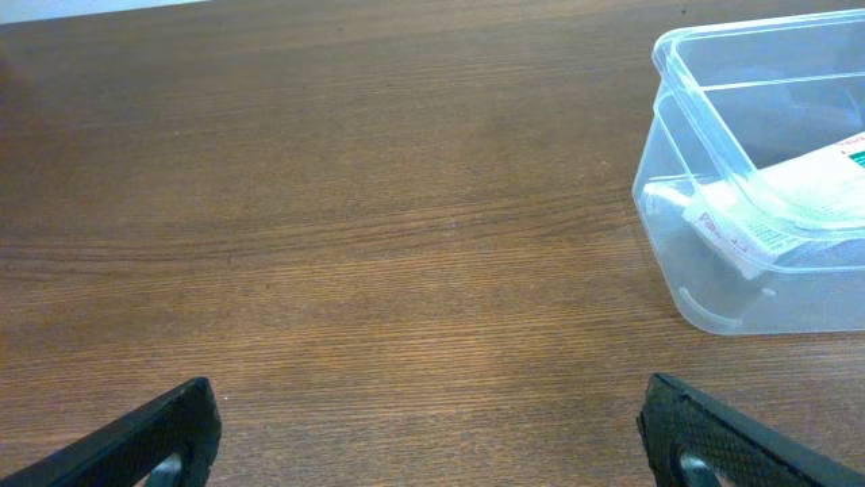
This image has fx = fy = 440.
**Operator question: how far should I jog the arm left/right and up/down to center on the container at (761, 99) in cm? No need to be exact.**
right: 18 cm, then up: 4 cm

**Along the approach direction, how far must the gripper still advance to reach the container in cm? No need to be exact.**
18 cm

